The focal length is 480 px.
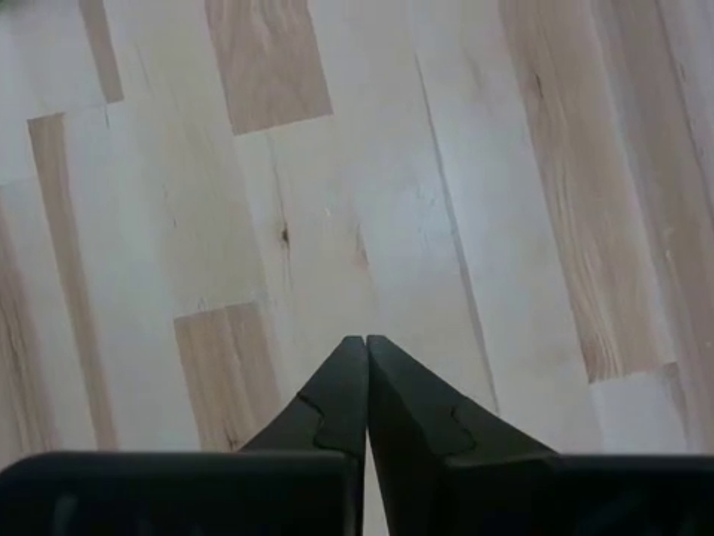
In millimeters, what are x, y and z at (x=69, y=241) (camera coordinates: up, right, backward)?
(11, -127, -202)

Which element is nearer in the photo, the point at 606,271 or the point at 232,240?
the point at 232,240

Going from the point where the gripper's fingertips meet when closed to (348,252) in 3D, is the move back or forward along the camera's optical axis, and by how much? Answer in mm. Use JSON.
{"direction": "forward", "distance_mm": 109}

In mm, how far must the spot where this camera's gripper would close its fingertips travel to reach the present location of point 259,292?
113

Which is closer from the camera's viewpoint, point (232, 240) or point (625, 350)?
point (232, 240)

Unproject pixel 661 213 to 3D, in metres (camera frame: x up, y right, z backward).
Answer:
(0.026, 0.142, -0.238)

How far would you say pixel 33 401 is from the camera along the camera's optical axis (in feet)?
0.649

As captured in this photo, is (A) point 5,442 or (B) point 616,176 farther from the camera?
(B) point 616,176

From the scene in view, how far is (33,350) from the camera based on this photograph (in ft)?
0.652

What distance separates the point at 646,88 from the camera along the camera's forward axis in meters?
0.239

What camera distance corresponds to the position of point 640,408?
233 mm

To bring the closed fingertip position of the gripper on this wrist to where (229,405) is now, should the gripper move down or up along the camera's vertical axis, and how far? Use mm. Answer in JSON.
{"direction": "down", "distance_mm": 42}

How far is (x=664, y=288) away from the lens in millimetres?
237

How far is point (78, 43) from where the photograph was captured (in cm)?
20.6

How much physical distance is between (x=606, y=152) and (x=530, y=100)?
0.043 meters

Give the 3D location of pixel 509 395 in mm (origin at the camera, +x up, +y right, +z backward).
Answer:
(-58, 69, -225)

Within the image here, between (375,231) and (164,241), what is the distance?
94 mm

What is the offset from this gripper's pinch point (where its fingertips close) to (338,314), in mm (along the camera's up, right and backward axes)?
(-2, -10, -107)

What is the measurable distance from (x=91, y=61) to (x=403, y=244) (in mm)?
163

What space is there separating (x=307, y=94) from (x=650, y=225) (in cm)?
17.2

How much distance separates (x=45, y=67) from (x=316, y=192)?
0.437ft

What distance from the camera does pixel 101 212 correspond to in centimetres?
20.5

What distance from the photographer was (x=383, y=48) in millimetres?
224

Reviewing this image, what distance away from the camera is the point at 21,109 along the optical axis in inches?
7.94

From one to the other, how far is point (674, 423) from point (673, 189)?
10.9 centimetres
